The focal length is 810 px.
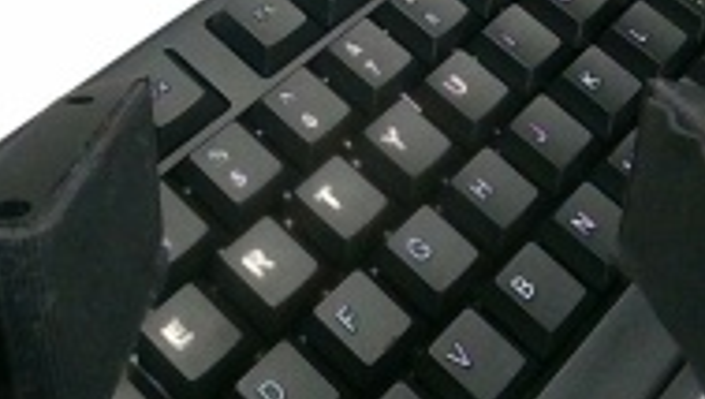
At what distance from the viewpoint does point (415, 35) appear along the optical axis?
0.175m

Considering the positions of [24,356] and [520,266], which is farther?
[520,266]

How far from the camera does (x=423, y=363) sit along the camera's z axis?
0.143 meters

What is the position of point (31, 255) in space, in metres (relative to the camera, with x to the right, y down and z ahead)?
(-0.030, 0.005, 0.076)

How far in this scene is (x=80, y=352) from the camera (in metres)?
0.085

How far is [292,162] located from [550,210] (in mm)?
53

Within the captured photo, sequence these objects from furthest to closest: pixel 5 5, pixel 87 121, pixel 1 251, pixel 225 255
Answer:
1. pixel 5 5
2. pixel 225 255
3. pixel 87 121
4. pixel 1 251

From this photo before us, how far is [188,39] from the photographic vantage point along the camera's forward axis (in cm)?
16.9

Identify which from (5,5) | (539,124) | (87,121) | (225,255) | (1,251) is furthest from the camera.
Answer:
(5,5)

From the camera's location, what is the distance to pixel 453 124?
16.7 cm

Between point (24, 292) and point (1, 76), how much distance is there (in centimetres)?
12.0

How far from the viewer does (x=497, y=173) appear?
16.0 cm

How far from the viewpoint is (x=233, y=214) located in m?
0.151

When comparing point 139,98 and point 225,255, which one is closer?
point 139,98

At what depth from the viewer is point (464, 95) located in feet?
0.549

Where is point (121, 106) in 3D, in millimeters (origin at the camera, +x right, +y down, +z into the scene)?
(-29, -12, 101)

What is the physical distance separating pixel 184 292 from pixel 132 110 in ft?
0.159

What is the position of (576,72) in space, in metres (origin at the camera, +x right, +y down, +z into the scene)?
(0.048, -0.027, 0.174)

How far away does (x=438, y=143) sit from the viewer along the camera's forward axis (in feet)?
0.529

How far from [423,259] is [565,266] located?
28mm

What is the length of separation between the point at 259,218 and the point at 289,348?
2.7 cm

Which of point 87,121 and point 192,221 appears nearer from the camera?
point 87,121

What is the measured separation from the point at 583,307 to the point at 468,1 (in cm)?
7.4
